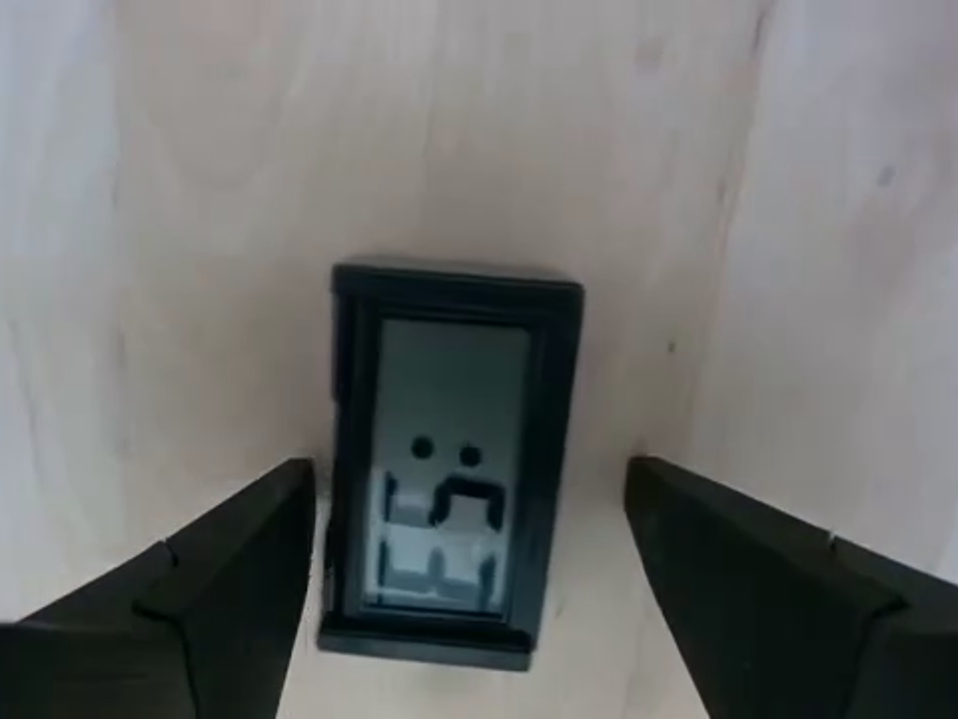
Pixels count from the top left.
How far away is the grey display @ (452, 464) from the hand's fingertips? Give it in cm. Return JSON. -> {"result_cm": 1.3}
